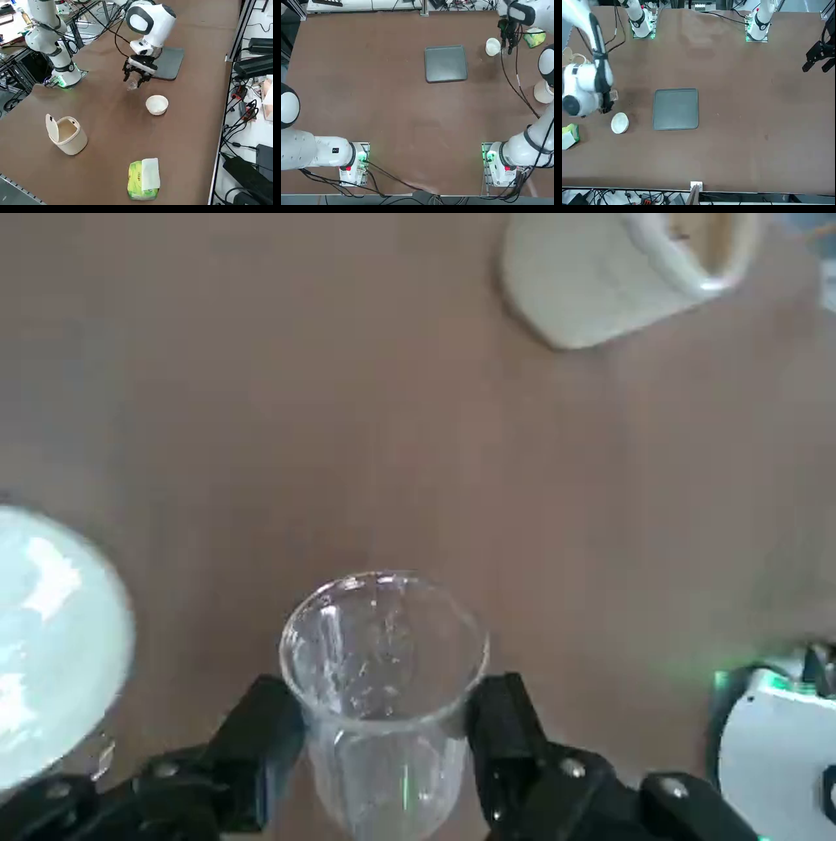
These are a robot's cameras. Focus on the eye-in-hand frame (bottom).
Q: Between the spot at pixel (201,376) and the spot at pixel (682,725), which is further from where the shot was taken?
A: The spot at pixel (682,725)
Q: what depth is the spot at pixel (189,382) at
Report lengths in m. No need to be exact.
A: Approx. 0.29 m
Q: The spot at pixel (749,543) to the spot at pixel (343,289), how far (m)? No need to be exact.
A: Approx. 0.51 m
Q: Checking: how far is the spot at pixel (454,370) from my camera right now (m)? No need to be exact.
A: Approx. 0.38 m
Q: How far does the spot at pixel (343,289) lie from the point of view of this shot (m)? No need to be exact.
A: Approx. 0.34 m
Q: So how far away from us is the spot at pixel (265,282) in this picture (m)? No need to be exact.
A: Approx. 0.32 m
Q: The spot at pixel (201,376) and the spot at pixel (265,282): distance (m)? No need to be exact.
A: Approx. 0.08 m
